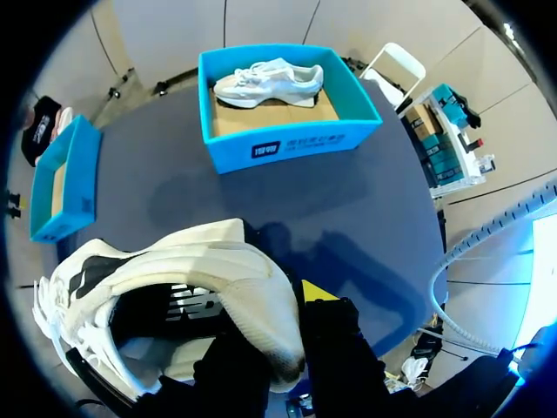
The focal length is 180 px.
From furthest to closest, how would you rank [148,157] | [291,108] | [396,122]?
1. [396,122]
2. [291,108]
3. [148,157]

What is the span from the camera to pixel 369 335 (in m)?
0.40

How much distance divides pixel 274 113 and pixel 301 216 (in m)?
0.28

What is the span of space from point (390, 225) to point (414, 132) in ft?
4.14

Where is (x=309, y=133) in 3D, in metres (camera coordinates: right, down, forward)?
(0.036, -0.153, 0.323)

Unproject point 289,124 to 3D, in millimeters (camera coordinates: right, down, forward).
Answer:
(-2, -151, 285)

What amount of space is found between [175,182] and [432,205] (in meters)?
0.81

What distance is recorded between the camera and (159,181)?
0.35 metres

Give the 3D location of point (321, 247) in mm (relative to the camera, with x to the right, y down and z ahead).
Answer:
(72, 77, 412)

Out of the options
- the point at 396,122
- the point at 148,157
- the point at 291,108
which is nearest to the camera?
the point at 148,157

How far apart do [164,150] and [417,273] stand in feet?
2.68

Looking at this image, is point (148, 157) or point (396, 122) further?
point (396, 122)

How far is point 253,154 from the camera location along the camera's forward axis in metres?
0.34

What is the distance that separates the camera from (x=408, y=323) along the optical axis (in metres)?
0.44

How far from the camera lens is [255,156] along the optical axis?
1.161ft

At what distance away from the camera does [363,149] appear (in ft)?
1.59

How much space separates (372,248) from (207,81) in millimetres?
649

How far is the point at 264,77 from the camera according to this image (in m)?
0.33

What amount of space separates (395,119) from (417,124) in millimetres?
916

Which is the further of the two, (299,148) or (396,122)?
(396,122)

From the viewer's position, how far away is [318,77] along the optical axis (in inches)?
14.17

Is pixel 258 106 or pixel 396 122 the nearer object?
pixel 258 106

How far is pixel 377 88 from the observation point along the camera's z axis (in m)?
0.57
